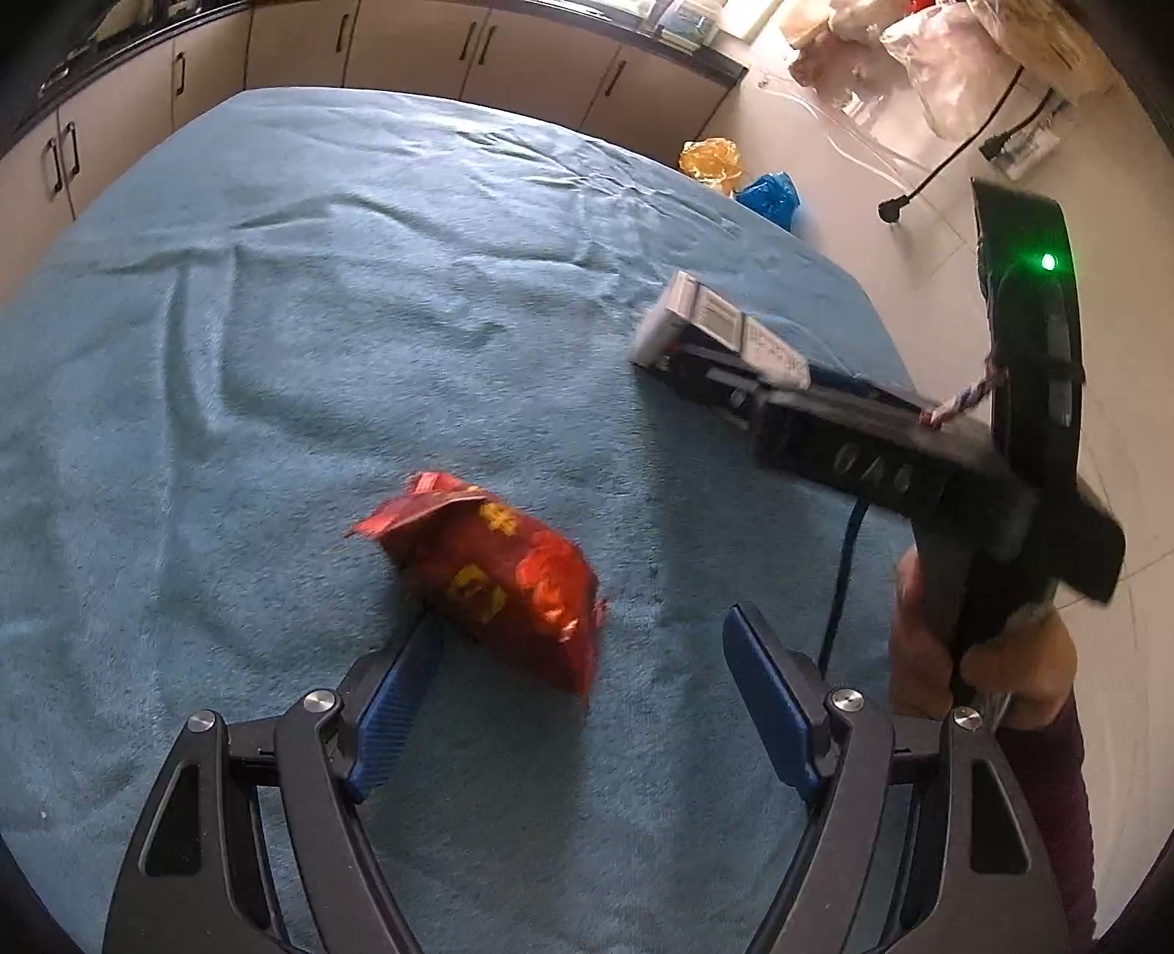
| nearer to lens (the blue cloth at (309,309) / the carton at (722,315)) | The blue cloth. |
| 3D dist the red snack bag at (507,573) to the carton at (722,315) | 143 mm. |
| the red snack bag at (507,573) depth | 107 mm. |
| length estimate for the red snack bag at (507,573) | 68 mm. |
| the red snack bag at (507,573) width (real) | 35 mm. |
